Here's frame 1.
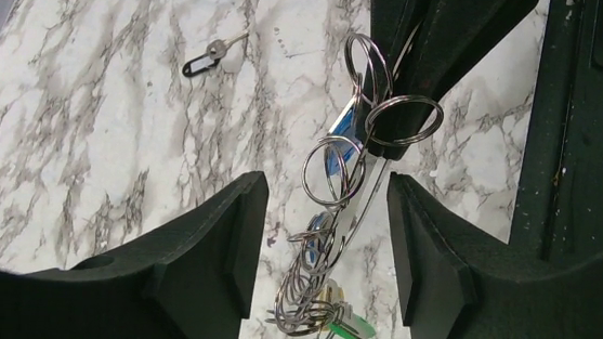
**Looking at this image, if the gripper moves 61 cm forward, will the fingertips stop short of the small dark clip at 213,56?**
no

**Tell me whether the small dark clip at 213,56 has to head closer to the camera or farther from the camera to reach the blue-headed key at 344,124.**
closer

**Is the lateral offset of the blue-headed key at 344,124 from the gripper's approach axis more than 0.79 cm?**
yes

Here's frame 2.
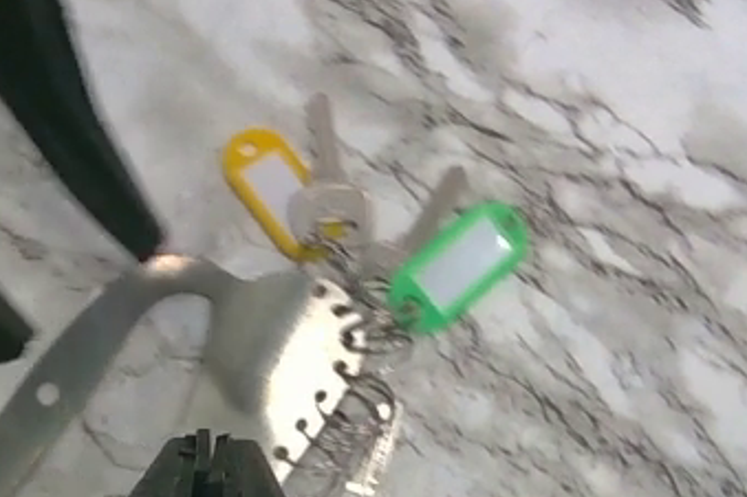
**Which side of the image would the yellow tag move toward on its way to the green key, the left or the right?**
right

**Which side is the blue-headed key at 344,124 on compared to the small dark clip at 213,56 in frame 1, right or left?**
right

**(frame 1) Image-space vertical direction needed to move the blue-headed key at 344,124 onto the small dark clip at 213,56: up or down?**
up

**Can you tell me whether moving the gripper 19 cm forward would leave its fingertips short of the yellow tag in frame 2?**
no

